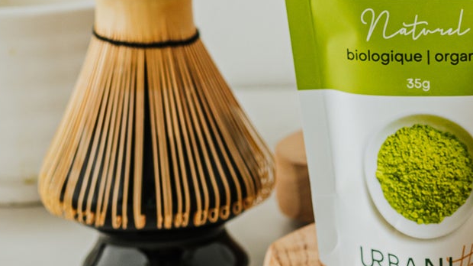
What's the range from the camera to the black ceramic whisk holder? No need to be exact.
Around 0.69 meters.
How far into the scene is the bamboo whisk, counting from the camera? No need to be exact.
Estimated at 0.67 meters.
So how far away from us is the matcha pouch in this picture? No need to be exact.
It's 0.61 meters away.
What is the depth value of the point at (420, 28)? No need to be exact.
Looks like 0.61 meters.
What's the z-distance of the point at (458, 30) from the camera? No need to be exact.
I'd estimate 0.61 meters.
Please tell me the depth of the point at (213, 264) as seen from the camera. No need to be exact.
It's about 0.69 meters away.
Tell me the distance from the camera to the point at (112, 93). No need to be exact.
Approximately 0.67 meters.
